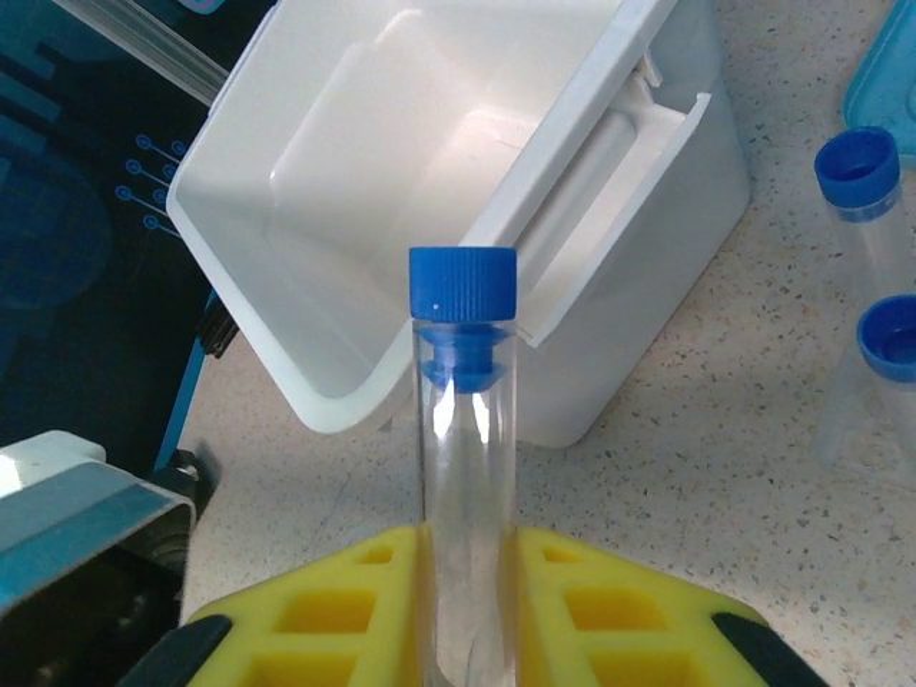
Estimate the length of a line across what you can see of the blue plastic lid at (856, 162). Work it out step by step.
True size ≈ 1.8 cm
Edges: (846, 132), (871, 205)
Apparent size = √((871 - 846)² + (205 - 132)²) = 77 px
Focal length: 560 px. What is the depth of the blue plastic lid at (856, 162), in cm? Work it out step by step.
Depth = focal length × true size / apparent size = 560 × 1.8 / 77 = 13.1 cm
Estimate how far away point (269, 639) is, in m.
0.059
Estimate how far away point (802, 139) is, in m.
0.301
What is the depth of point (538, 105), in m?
0.406
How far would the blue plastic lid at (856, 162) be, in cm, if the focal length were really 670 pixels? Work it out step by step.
Depth = focal length × true size / apparent size = 670 × 1.8 / 77 = 15.7 cm
